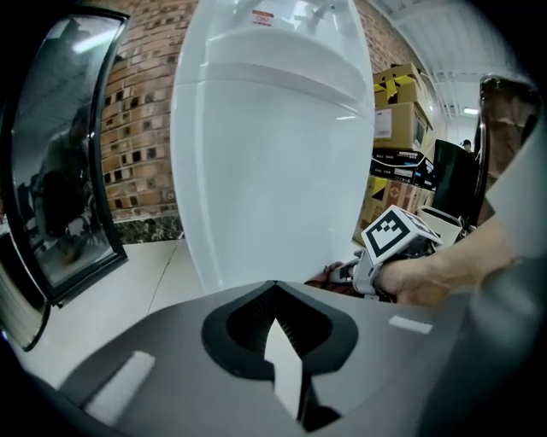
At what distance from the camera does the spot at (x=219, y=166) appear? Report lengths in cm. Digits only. 11.9
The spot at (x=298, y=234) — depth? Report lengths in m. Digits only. 0.187
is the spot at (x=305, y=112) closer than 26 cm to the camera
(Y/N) Y
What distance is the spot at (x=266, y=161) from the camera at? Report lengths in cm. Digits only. 13.2
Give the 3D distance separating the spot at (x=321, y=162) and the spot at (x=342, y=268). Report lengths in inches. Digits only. 6.9
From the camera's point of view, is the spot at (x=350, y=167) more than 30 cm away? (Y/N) N
